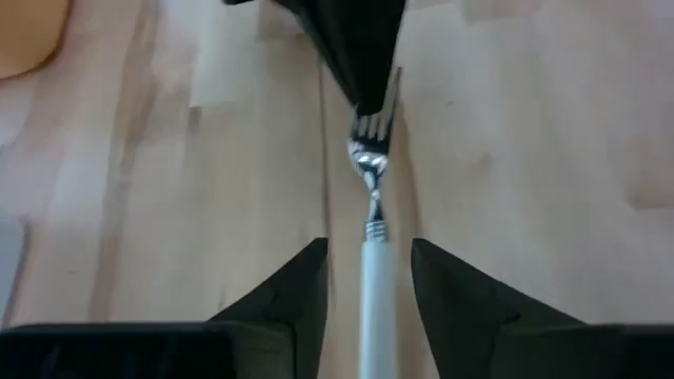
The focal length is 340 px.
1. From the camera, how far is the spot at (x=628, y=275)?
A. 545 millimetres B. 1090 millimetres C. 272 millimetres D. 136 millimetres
D
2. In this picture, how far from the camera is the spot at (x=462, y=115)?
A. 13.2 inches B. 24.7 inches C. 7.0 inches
C
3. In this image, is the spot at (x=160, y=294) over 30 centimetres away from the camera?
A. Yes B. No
B
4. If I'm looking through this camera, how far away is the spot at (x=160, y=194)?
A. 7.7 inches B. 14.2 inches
A
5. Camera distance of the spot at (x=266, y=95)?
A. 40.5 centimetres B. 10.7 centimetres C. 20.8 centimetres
C
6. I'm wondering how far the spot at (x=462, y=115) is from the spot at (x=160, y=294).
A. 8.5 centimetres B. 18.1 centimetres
B
